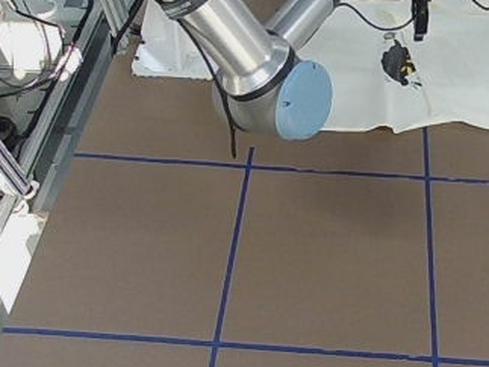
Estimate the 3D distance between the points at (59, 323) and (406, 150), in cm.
79.6
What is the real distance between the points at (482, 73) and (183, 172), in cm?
77.6
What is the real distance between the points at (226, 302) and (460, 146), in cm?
63.3
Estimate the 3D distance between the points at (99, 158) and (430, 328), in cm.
80.8
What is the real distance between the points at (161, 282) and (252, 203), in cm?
24.6
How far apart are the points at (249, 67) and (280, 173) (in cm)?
48.5
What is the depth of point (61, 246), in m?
1.13
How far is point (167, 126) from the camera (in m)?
1.32
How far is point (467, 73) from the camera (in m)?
1.41
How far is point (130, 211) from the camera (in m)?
1.19
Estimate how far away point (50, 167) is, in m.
2.29
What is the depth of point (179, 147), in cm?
128.0
